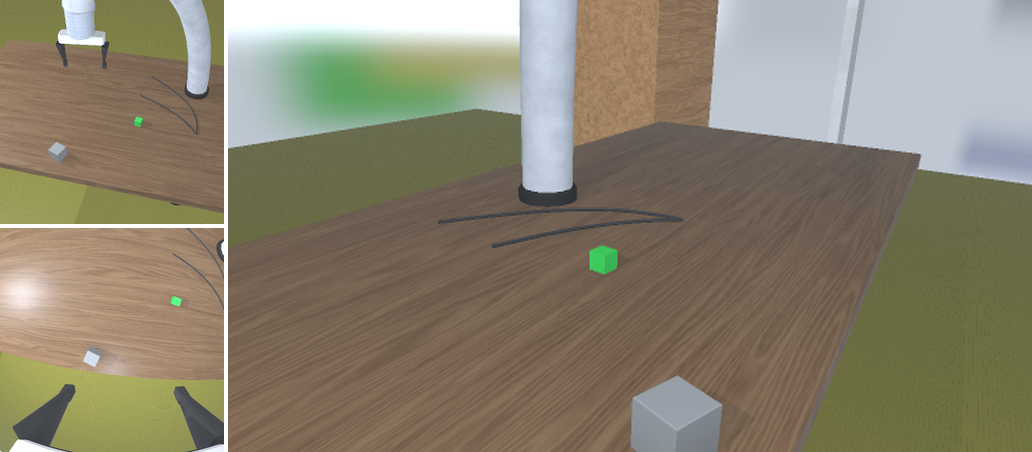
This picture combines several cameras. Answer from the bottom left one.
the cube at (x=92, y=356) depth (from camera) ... 41.9 cm.
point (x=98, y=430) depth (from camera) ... 163.3 cm.
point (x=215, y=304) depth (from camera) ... 37.7 cm.
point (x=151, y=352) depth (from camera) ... 44.3 cm.
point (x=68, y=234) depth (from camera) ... 35.7 cm.
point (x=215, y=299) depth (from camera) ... 37.2 cm.
